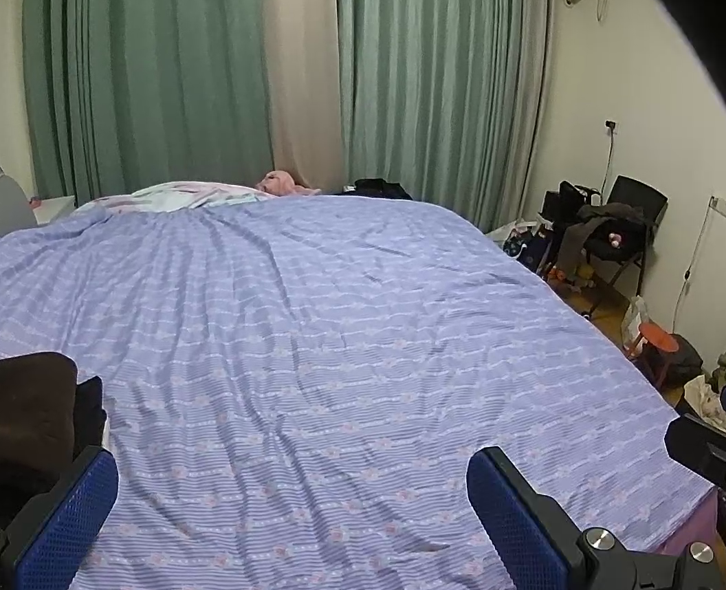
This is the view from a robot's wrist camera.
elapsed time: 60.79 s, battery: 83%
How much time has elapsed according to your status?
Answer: 60.79 s
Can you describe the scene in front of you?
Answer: I'm looking across a large bed with a patterned cover in a bedroom, with long curtains along the far wall. To the right, a chair piled with clothes stands near the wall with a small stool and some bags close by. Two gripper fingers are visible at the bottom of my view.
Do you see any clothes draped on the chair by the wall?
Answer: Yes, there are some.
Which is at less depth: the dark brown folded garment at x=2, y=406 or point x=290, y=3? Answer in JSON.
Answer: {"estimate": "dark brown folded garment at x=2, y=406"}
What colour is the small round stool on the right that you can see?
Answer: The small round stool is orange.
